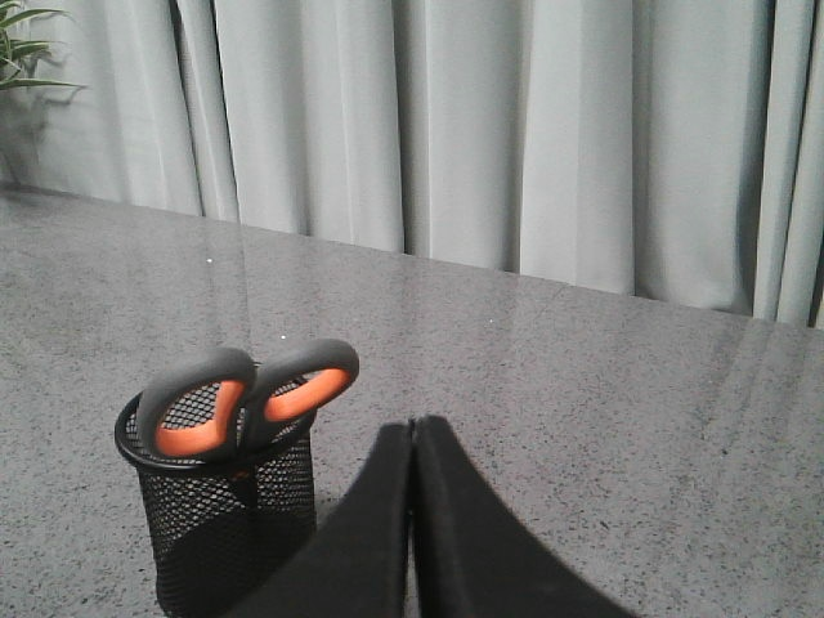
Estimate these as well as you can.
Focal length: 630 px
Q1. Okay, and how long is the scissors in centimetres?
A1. It comes to about 7.6 cm.

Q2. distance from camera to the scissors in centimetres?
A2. Approximately 33.2 cm.

